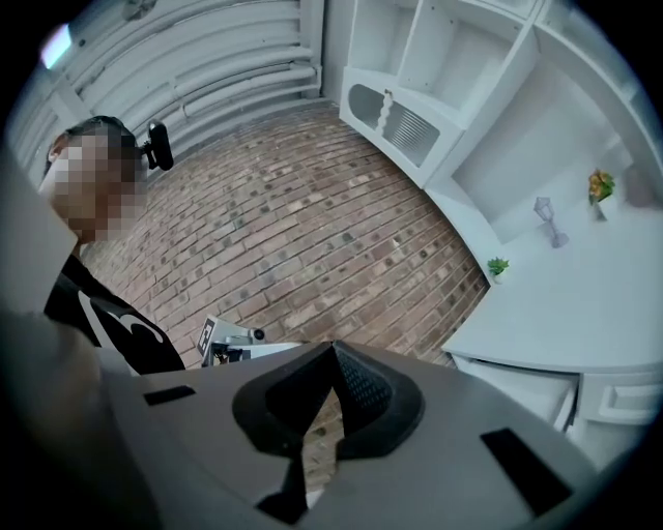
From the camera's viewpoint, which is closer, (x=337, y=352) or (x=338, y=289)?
(x=337, y=352)

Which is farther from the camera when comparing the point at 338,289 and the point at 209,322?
the point at 338,289

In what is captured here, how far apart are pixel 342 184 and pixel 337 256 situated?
37.1 cm

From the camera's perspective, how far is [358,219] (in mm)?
656

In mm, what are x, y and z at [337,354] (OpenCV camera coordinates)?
(3, 61, 95)

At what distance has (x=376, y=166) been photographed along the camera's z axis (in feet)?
2.55

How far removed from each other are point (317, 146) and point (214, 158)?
0.65m

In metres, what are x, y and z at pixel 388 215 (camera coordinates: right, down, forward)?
(0.256, -0.217, 0.679)

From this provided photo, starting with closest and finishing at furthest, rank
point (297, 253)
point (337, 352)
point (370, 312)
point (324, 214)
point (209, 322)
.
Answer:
point (337, 352)
point (209, 322)
point (370, 312)
point (297, 253)
point (324, 214)

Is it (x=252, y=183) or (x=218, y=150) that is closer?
(x=252, y=183)

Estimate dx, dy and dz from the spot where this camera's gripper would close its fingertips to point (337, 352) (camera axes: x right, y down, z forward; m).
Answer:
(0.010, 0.006, -0.011)

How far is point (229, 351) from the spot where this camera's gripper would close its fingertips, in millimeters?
149

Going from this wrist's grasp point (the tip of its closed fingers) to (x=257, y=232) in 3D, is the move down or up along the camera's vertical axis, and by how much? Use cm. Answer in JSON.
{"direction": "up", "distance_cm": 18.0}

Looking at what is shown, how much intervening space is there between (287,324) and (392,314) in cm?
38.1

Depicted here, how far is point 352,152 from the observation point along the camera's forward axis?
2.615ft

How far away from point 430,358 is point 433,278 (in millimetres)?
329

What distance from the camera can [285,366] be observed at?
0.225 ft

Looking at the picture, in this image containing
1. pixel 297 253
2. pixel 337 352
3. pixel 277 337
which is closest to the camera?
pixel 337 352

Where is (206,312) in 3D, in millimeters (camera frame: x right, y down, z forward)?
(-483, 187, 489)

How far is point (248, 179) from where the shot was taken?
2.244ft

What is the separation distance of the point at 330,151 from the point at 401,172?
16.56 inches

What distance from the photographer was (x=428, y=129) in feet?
1.36

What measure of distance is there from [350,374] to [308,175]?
2.684 feet

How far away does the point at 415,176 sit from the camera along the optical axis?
0.57 m

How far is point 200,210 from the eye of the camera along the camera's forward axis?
2.012 feet

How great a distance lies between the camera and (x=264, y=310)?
518 mm

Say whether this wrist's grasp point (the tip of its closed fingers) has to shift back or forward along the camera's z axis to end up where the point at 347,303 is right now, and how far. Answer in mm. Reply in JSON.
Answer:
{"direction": "forward", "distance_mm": 443}
